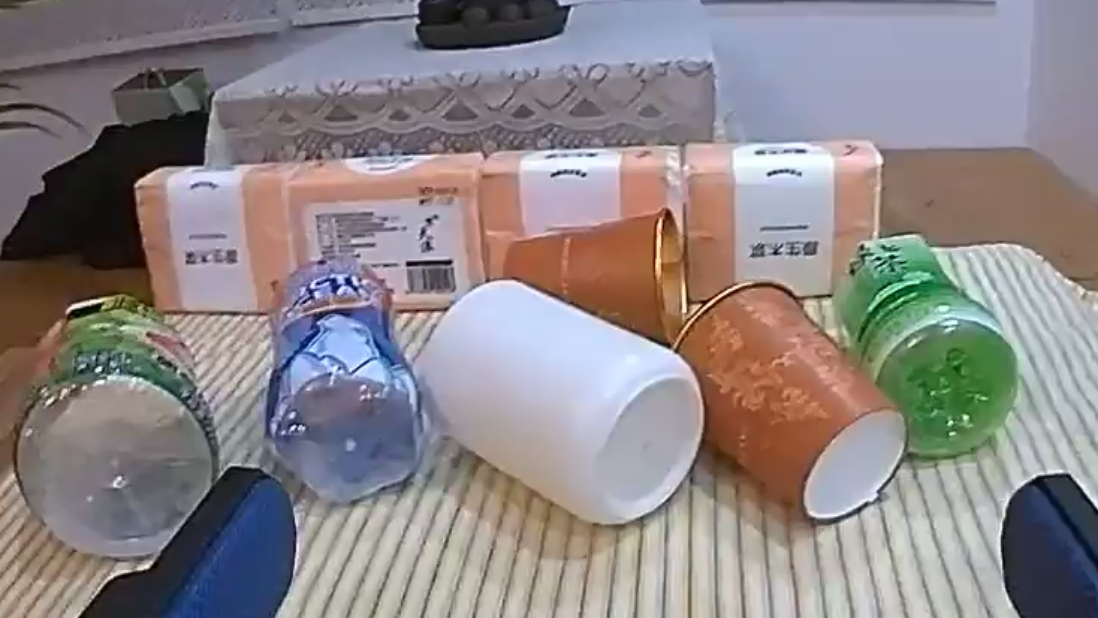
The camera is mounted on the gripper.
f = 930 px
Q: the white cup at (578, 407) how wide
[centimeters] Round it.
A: 7 centimeters
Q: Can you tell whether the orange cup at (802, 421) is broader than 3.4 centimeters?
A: yes
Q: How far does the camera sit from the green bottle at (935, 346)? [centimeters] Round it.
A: 36 centimeters
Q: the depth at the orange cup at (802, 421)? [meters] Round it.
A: 0.33 meters
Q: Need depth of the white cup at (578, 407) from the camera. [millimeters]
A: 317 millimeters
